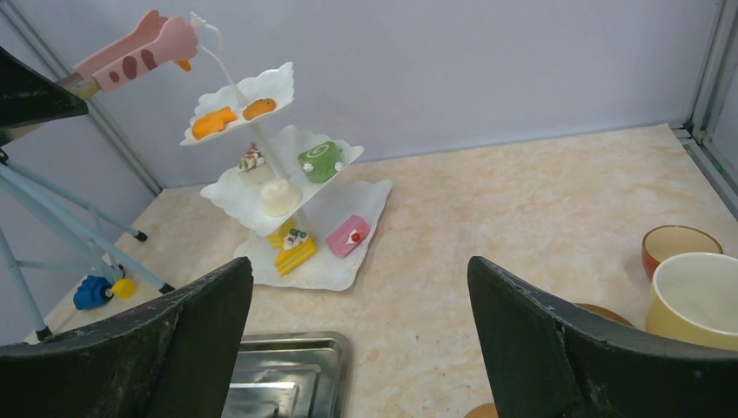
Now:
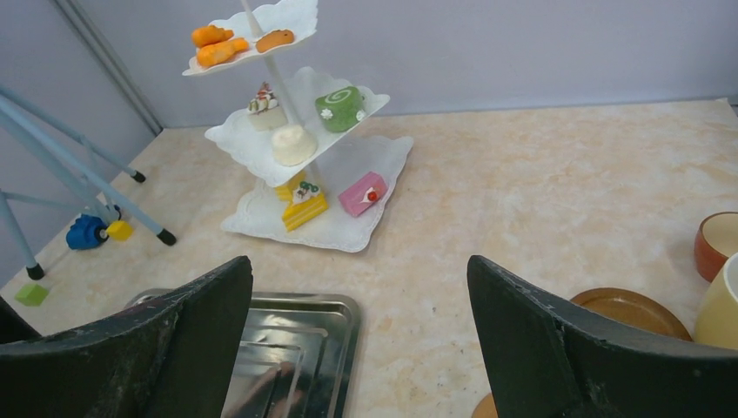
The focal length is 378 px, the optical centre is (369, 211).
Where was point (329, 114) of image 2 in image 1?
[310, 167]
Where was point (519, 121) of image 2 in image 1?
[487, 157]
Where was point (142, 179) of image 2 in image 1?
[144, 238]
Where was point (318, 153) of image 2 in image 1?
[302, 203]
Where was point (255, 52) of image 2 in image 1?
[242, 121]
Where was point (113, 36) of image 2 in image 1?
[115, 110]
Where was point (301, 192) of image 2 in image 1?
[291, 239]
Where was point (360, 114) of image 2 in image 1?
[338, 165]
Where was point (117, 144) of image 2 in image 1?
[119, 206]
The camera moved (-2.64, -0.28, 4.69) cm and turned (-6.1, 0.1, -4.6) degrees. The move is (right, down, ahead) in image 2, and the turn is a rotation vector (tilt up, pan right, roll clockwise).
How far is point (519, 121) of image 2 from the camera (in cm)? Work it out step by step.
Match in image 1: (487, 157)
Lens distortion: small
Corrected for the turn = (487, 157) rotated by (6.1, -0.1, 4.6) degrees = (494, 125)
Parallax in x = 494 - 519 = -25 px
Pixels from centre = 494 - 369 = 125 px
Depth = (focal length * move right - pixels from centre * move ahead) / parallax = (378 * (-2.64) - 125 * 4.69) / (-25) = (-997.92 - 586.25) / (-25) = -1584.17 / (-25) = 63.4 cm
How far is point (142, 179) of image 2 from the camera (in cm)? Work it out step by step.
Match in image 1: (144, 238)
Lens distortion: small
Corrected for the turn = (144, 238) rotated by (6.1, -0.1, 4.6) degrees = (143, 180)
Parallax in x = 143 - 142 = 1 px, too small to triangulate
Estimated depth ~ 76.9 cm
